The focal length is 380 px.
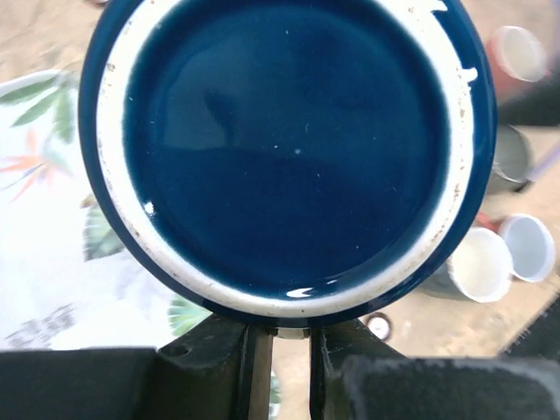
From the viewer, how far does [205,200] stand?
7.9 centimetres

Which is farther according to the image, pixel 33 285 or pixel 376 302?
pixel 33 285

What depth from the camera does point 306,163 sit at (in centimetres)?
7.6

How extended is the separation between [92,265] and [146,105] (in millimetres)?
366

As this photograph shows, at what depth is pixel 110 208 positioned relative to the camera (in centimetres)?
8.0

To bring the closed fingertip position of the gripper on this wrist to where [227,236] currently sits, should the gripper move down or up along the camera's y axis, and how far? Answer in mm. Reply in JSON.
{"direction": "up", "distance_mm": 20}

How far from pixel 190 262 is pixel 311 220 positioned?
0.03 meters

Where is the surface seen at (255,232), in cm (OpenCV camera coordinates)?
(-0.5, 0.5, 7.9)

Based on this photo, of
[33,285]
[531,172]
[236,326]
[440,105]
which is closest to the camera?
[440,105]

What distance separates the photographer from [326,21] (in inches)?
2.76

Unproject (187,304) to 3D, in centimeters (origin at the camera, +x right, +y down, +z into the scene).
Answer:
(-9.8, 10.1, 41.1)

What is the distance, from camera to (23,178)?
0.40 meters

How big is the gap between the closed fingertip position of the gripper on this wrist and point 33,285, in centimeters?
33.6

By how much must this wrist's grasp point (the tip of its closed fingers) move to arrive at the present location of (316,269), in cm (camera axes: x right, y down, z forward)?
(0.3, -1.3, -6.9)

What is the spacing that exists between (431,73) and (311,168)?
0.095 feet

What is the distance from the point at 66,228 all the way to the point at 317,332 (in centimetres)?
38.1

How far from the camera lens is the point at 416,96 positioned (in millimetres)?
69

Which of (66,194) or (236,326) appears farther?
(66,194)

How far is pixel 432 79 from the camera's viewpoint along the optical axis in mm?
67

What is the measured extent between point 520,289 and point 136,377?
2.071ft

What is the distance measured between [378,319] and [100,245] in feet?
1.09

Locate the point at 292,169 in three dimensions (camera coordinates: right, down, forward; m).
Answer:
(0.003, -0.008, 0.077)

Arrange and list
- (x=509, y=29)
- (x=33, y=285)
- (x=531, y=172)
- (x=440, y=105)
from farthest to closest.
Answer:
(x=531, y=172) → (x=509, y=29) → (x=33, y=285) → (x=440, y=105)

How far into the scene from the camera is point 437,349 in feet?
1.58

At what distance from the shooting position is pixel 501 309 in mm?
518

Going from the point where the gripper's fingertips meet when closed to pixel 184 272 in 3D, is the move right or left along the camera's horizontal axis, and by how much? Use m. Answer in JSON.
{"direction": "left", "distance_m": 0.024}

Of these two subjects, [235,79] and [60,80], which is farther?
[60,80]
